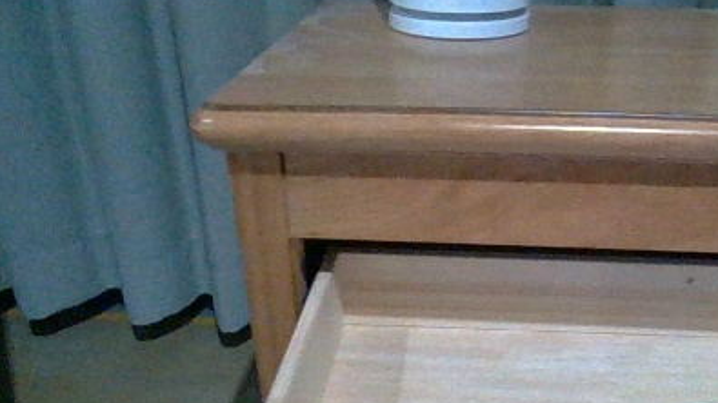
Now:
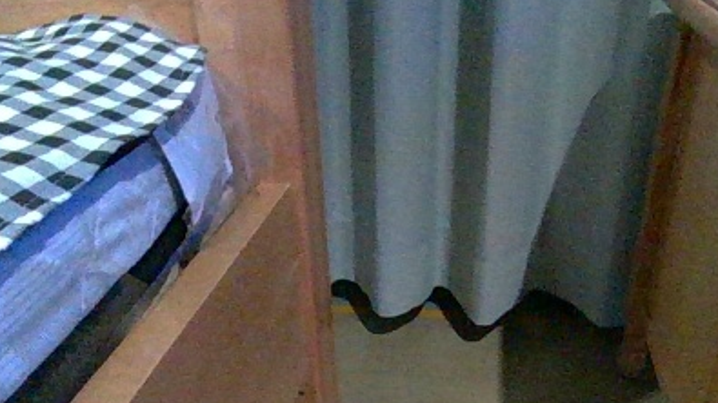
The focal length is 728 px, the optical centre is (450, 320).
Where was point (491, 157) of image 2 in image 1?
hidden
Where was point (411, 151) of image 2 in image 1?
hidden
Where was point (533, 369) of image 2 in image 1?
hidden
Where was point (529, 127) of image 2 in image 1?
hidden
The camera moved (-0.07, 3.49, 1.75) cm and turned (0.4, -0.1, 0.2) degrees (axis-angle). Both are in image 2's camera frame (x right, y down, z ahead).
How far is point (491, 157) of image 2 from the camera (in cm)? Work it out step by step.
Same point in image 1: hidden, so can't triangulate
Depth by eye ~ 87.9 cm
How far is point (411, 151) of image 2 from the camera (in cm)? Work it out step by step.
Same point in image 1: hidden, so can't triangulate
Depth by eye ~ 89.8 cm
